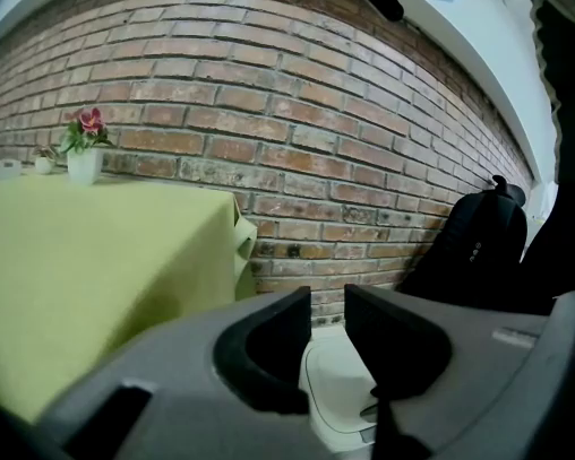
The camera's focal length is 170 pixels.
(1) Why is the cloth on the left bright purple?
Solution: The cloth on the left isn't purple; it is yellowish green.
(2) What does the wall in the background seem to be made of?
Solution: The wall seems to be made of bricks with mortar between them.
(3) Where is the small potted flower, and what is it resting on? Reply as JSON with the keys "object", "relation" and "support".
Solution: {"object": "potted flower", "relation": "on", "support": "table covered with a green cloth"}
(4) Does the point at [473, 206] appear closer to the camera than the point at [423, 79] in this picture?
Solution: No.
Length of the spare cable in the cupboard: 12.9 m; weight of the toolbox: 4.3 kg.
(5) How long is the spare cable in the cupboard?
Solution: 12.9 m
